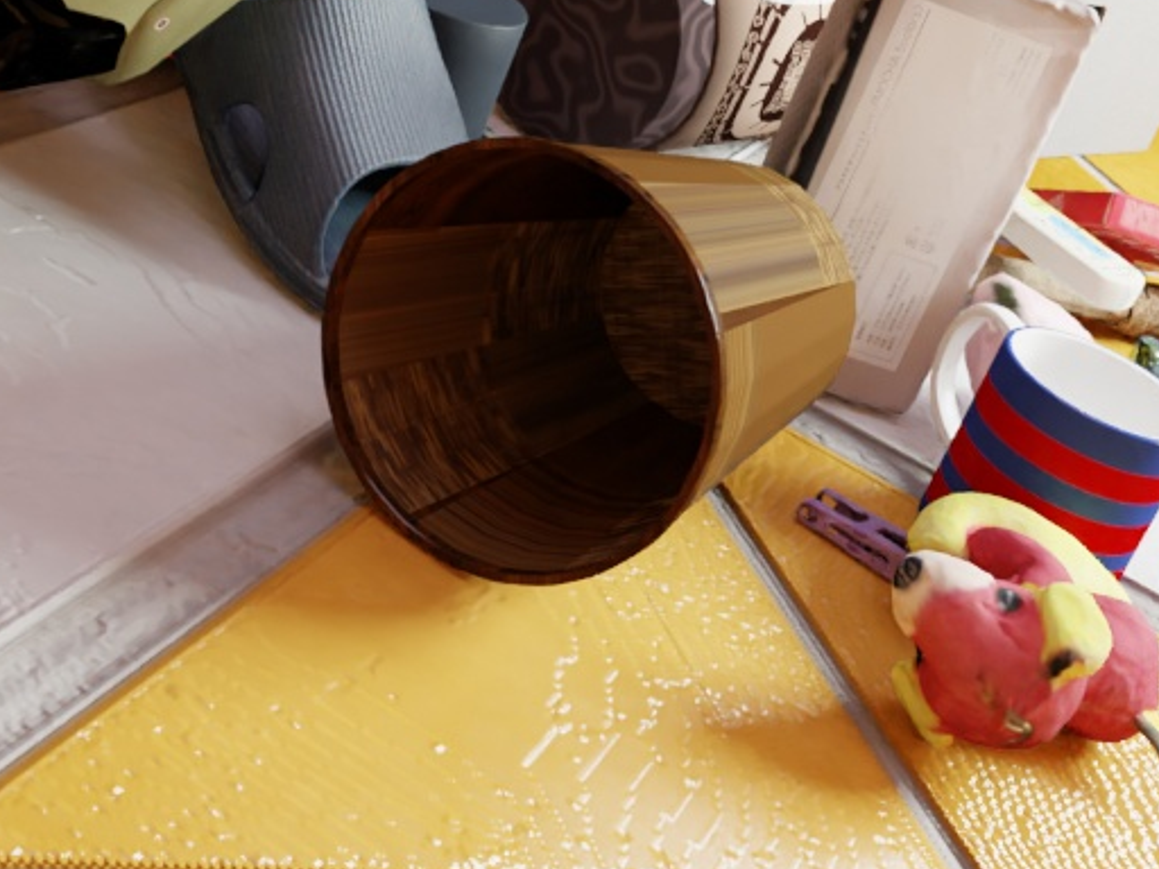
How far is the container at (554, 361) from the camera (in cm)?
68.0
